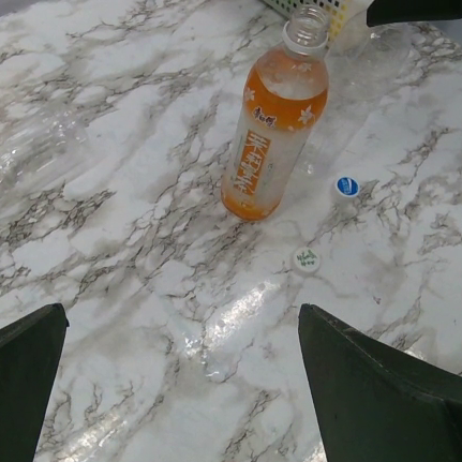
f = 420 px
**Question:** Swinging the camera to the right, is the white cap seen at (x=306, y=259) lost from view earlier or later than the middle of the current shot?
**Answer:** Later

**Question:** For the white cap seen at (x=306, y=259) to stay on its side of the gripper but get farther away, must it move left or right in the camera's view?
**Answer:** Right

